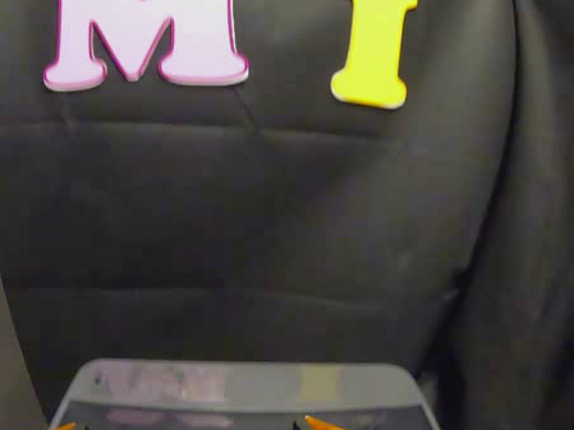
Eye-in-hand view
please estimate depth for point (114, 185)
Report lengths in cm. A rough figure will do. Point (114, 185) sits about 68 cm away.
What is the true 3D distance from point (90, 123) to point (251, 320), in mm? Roughly 530 mm.
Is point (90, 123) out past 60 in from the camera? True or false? False.
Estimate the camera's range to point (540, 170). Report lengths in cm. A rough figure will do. I'd estimate 75 cm.
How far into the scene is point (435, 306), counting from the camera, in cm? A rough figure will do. About 91 cm.
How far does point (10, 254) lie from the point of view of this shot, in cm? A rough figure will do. The camera is 67 cm from point (10, 254).
